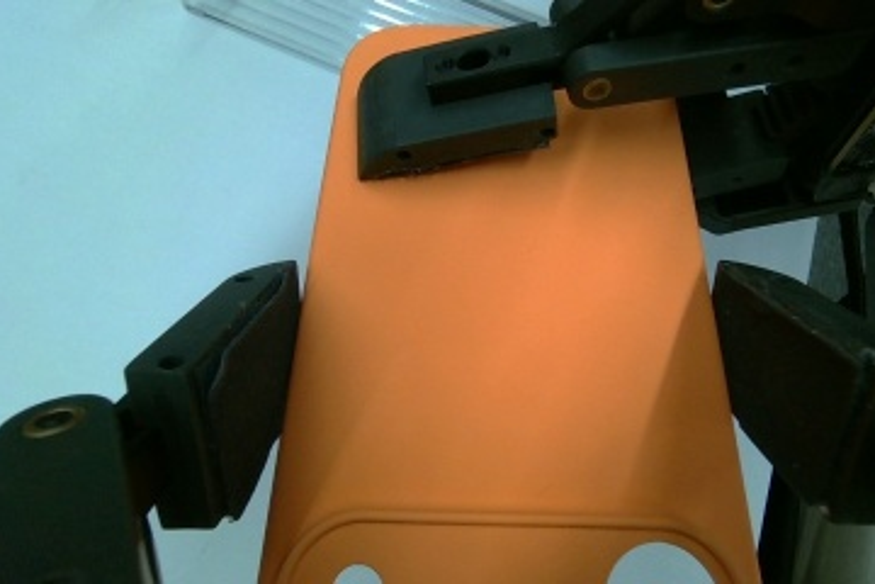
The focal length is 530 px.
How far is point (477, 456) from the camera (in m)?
0.079
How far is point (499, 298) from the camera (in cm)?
8.8
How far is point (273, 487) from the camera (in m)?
0.079
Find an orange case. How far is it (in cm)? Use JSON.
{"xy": [509, 444], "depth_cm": 8.0}
